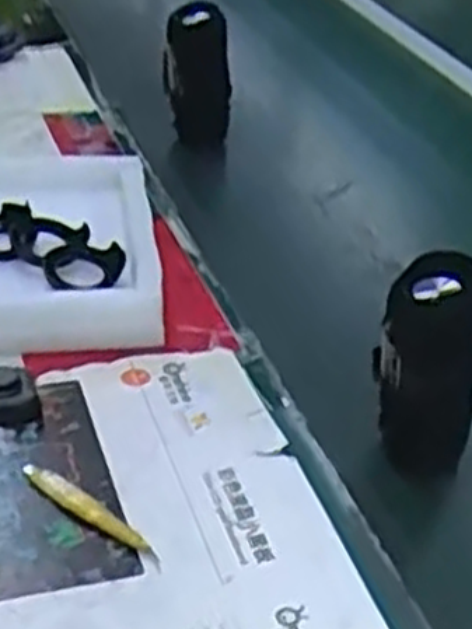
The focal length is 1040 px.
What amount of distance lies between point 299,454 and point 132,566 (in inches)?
6.10

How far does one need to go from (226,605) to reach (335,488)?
5.23 inches

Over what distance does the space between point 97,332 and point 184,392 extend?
0.09 metres

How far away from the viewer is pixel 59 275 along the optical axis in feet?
2.90

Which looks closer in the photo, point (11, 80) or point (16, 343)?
point (16, 343)

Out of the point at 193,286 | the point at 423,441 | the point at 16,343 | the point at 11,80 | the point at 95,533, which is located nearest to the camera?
the point at 95,533

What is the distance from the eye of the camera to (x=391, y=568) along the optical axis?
0.64 meters

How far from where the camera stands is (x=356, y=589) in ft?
2.04

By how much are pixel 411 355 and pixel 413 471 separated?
0.10m

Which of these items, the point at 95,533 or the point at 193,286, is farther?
the point at 193,286

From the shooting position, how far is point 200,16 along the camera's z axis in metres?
1.21

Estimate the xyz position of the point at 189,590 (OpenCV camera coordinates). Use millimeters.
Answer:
(-28, 166, 616)

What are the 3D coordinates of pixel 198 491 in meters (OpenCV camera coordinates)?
(-0.025, 0.119, 0.696)

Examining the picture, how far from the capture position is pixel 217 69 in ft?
4.05

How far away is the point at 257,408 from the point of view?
0.78m

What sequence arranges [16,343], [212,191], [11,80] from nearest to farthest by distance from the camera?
[16,343] < [212,191] < [11,80]

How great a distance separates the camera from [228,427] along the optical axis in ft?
2.47

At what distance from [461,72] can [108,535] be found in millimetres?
1000

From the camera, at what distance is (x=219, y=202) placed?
1237 millimetres

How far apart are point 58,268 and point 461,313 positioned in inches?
14.39

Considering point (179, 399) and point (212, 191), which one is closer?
point (179, 399)

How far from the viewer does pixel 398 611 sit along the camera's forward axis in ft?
1.99

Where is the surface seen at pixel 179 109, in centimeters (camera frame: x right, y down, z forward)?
(-6.5, -23.7, 124.9)
